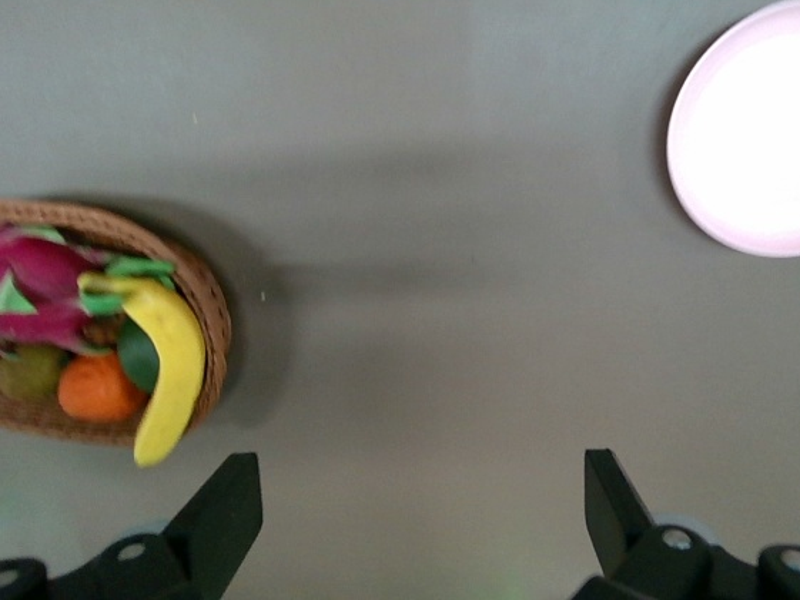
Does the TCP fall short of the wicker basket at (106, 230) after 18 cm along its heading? yep
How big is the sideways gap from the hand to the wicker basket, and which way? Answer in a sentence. Compared with the fingertips, the wicker basket sits off to the side by 29.0 cm left.
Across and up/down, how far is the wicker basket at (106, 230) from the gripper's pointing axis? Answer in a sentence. The sideways and vertical offset from the gripper's axis to the wicker basket at (106, 230) is 29.0 cm left and 5.0 cm up.
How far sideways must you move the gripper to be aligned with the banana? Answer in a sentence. In the left-right direction, the banana is displaced from the claw by 23.5 cm left.
